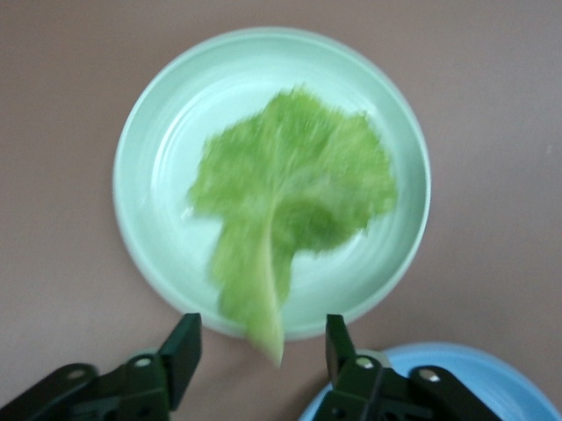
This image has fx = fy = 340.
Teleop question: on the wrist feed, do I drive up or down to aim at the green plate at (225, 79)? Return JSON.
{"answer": "up"}

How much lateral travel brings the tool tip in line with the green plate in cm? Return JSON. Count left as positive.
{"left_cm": 3.0}

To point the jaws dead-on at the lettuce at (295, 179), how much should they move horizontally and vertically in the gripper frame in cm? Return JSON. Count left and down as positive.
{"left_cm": -1.8, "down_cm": -8.0}

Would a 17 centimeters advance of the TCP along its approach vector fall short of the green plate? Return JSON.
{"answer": false}

